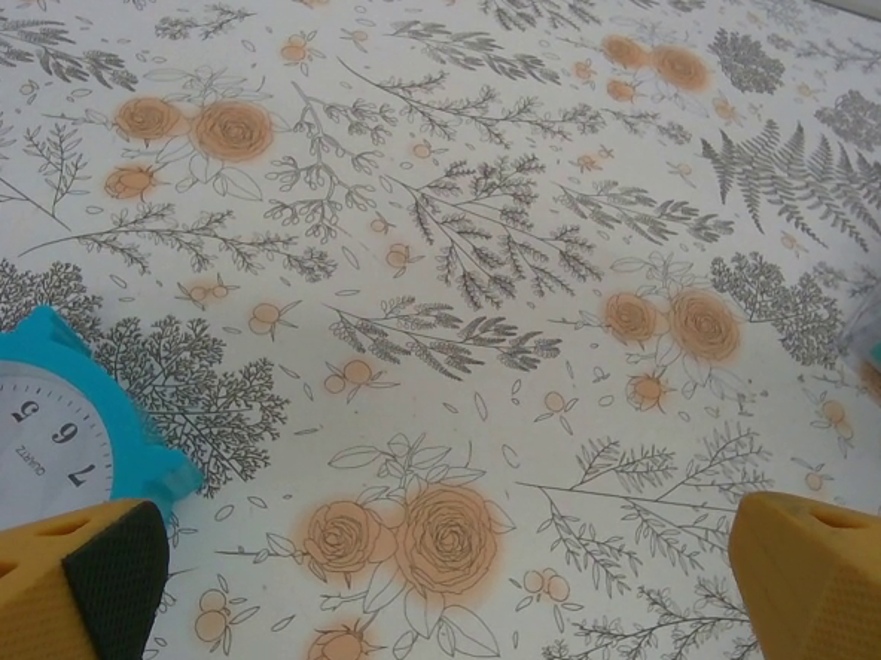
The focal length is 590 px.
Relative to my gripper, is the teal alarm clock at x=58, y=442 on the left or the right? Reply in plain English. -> To grasp the teal alarm clock at x=58, y=442, the jaws have to slide left.
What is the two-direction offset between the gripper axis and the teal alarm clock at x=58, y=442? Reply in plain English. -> The alignment correction needed for the teal alarm clock at x=58, y=442 in gripper coordinates is 12.9 cm to the left and 5.3 cm down.
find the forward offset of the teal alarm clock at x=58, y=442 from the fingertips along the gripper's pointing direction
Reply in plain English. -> In the gripper's forward direction, the gap from the tips to the teal alarm clock at x=58, y=442 measures 8.6 cm.
